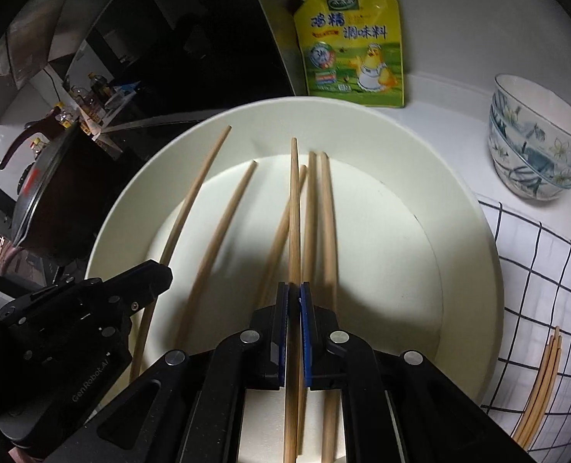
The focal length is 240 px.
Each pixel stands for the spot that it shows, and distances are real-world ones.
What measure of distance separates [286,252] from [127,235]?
0.156 metres

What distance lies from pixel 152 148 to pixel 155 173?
0.241m

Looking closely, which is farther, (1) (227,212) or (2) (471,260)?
(1) (227,212)

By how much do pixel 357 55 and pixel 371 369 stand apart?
29.3 centimetres

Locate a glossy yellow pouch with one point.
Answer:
[349,40]

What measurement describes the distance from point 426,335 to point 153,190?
253 mm

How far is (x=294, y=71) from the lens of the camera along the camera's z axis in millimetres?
239

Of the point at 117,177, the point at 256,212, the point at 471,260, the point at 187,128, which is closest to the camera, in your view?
the point at 471,260

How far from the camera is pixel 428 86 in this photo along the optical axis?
20.9 centimetres

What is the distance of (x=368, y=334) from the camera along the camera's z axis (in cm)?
12.9

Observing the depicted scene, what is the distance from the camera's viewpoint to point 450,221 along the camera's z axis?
11.1 centimetres

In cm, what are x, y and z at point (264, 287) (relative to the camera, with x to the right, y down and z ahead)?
(-1.4, 3.9, 16.0)

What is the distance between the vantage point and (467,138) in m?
0.193

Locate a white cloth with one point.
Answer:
(530,282)

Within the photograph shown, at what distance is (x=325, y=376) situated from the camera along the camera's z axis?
0.212 ft

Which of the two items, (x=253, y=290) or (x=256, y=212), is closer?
(x=253, y=290)

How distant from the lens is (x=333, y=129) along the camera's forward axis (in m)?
0.167

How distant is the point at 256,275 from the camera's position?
0.552 ft

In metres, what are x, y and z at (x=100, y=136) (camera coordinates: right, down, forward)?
(-0.703, -0.363, 0.637)
